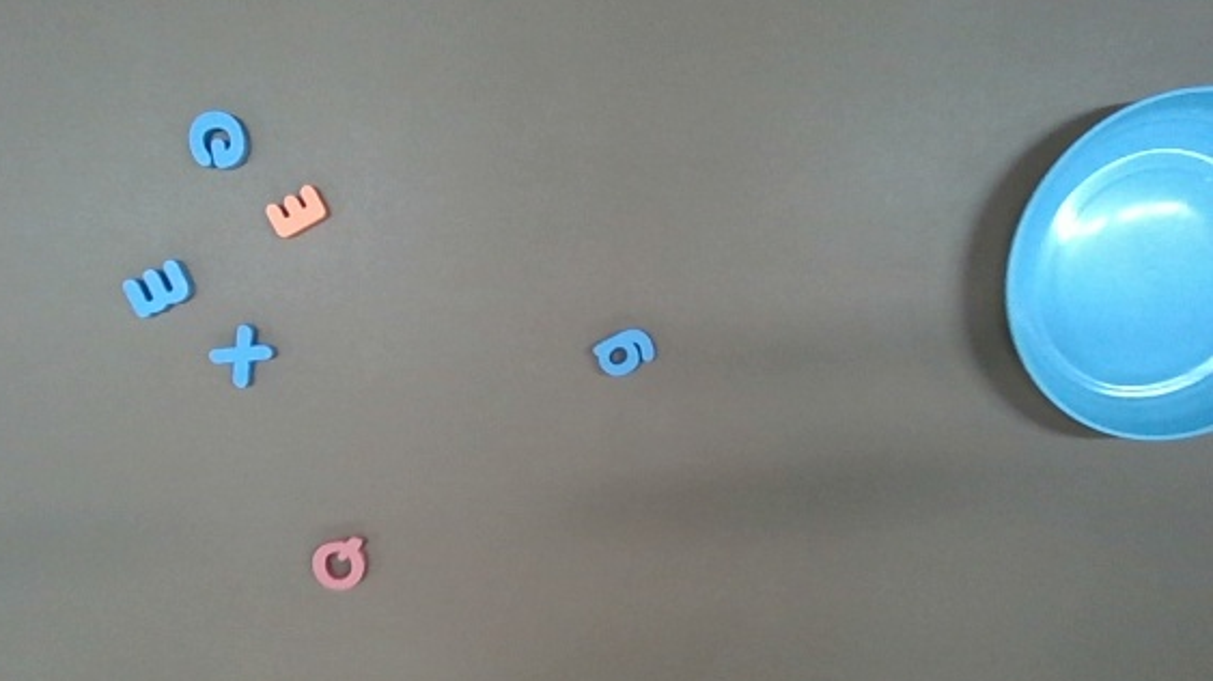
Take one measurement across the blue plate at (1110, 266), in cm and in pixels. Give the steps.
Physical size ~ 18.1 cm
Opposite edges: (1109, 117), (1109, 434)
Size in the image = 434 - 117 = 317 px
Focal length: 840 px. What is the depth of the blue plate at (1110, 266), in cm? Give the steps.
Distance = focal length * physical size / size in the image = 840 * 18.1 / 317 = 48.0 cm
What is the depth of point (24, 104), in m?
0.482
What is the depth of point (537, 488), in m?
0.527
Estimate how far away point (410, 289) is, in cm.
50.3
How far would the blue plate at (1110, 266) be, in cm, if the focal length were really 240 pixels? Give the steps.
Distance = focal length * physical size / size in the image = 240 * 18.1 / 317 = 13.7 cm
